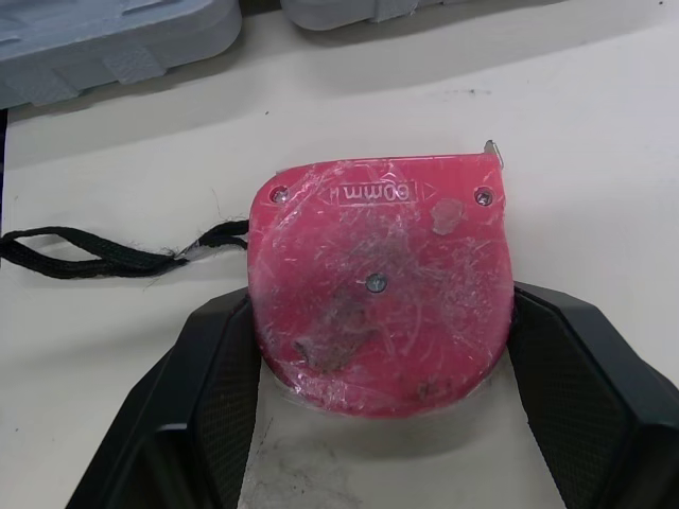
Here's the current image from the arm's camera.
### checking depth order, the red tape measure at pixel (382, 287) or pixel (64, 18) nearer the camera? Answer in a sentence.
In the depth comparison of the red tape measure at pixel (382, 287) and pixel (64, 18), the closer one is the red tape measure at pixel (382, 287).

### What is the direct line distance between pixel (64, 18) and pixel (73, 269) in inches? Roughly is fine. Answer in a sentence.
A straight line from pixel (64, 18) to pixel (73, 269) would be 3 inches long.

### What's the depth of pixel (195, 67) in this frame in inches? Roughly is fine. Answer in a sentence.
Pixel (195, 67) lies at roughly 5 inches from the camera.

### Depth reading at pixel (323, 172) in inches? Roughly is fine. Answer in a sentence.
Looking through the camera, pixel (323, 172) is about 4 inches away.

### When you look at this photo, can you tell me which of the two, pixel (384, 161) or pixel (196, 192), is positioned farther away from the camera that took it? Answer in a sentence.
Checking pixel (384, 161) against pixel (196, 192), the farther from the camera turns out to be pixel (196, 192).

